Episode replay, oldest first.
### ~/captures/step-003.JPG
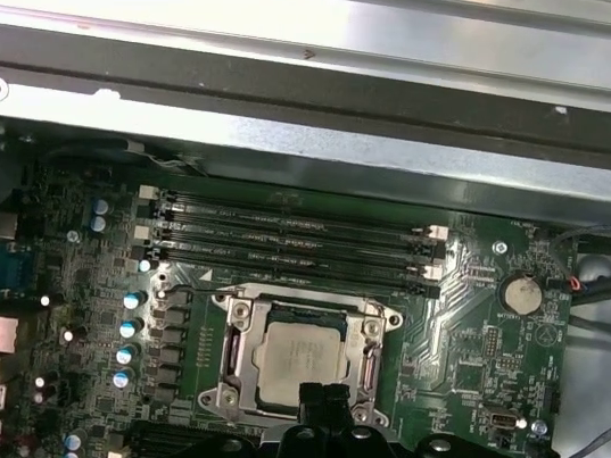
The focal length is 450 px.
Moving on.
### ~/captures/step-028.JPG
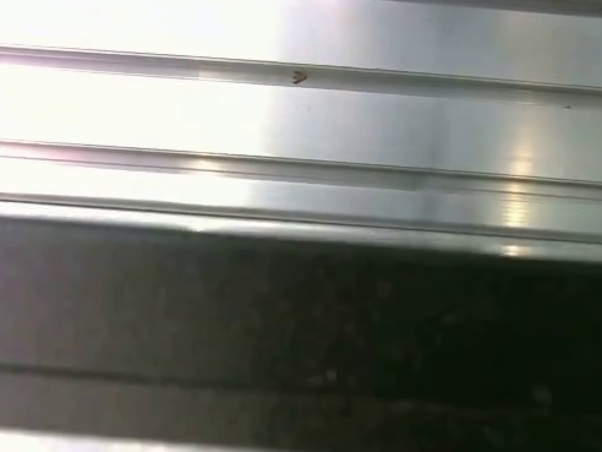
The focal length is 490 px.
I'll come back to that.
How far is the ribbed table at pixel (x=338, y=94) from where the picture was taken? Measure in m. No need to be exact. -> 0.21 m
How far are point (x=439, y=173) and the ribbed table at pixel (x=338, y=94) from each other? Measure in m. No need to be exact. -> 0.05 m
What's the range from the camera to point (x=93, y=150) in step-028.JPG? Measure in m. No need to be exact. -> 0.21 m
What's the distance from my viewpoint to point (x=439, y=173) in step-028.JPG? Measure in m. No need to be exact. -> 0.20 m
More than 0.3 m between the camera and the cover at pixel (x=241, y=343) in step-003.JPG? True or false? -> False
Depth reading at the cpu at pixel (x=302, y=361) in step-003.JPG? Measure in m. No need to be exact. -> 0.23 m
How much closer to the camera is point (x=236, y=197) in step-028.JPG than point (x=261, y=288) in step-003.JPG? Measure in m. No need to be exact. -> 0.03 m
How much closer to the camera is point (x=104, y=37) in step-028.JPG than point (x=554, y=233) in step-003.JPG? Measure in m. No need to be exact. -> 0.03 m
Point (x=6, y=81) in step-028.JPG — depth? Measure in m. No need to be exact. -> 0.21 m
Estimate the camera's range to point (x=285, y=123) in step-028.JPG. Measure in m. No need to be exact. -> 0.21 m
